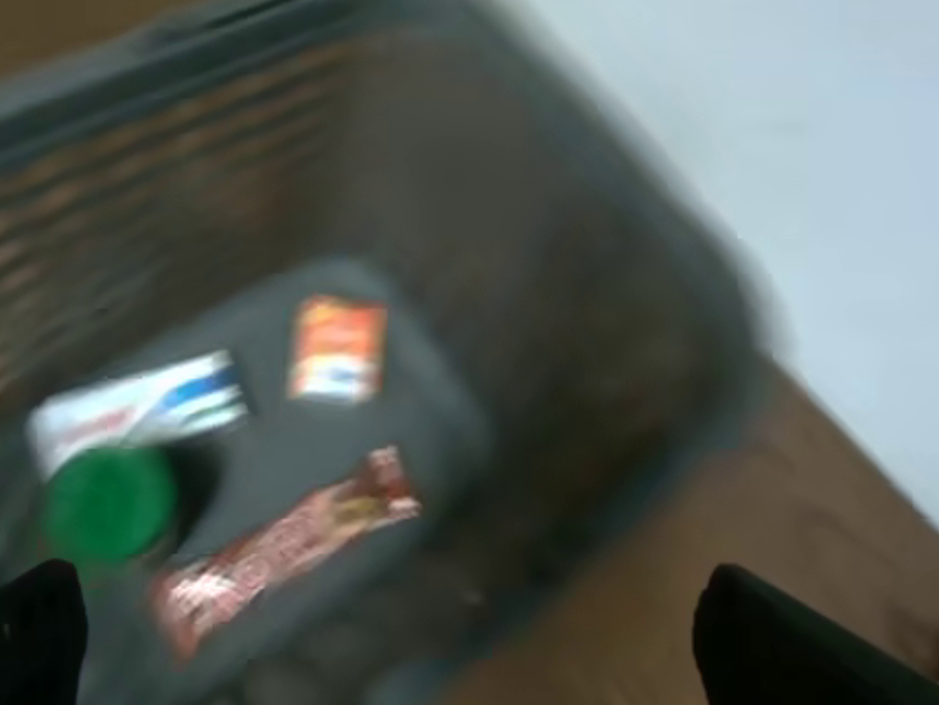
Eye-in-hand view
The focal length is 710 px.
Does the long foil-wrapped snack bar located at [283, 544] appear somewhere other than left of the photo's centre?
no
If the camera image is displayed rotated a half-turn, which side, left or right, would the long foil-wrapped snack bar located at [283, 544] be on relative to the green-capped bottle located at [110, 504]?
left
